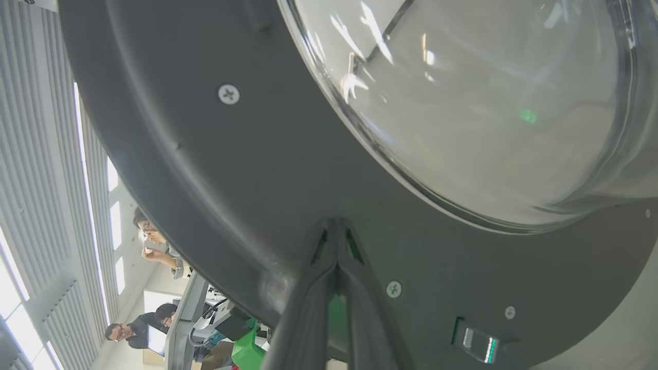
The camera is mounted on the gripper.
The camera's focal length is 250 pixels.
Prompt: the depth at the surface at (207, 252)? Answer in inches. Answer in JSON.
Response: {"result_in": 3.8}

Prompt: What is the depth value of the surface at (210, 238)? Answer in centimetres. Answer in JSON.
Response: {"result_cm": 9.6}

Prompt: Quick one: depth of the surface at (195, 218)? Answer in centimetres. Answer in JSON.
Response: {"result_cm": 9.5}

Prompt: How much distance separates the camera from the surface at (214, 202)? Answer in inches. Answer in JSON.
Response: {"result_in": 3.8}

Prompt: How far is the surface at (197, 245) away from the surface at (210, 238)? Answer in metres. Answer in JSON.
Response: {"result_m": 0.005}

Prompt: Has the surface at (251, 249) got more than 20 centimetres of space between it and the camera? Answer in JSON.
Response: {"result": false}

